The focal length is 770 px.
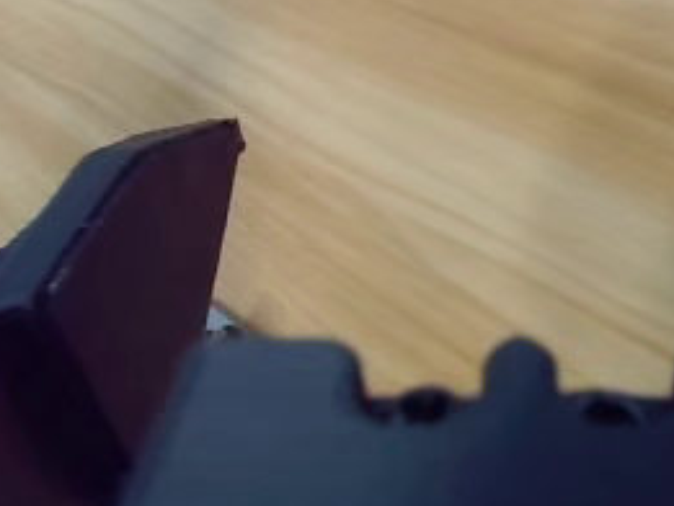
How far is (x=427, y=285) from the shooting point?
34.1 centimetres

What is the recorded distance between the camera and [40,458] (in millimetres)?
87

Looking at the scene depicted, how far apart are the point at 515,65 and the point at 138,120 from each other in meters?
0.248

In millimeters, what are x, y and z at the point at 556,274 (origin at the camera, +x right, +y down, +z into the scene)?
(87, 10, 302)

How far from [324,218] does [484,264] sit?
93 mm

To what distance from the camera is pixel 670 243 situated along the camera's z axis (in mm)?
273

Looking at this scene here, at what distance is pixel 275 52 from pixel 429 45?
3.99 inches

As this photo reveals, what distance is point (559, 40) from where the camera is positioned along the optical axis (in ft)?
1.033

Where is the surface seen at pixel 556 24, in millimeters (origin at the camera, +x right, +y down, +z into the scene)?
(93, -99, 317)

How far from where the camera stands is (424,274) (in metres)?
0.342

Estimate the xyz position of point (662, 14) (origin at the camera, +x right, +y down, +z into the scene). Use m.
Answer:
(0.130, -0.096, 0.285)

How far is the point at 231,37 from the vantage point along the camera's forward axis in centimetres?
44.9

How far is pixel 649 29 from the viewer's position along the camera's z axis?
289 millimetres

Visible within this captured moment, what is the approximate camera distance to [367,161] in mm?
372

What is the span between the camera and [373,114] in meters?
0.374

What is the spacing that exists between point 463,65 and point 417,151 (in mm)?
45
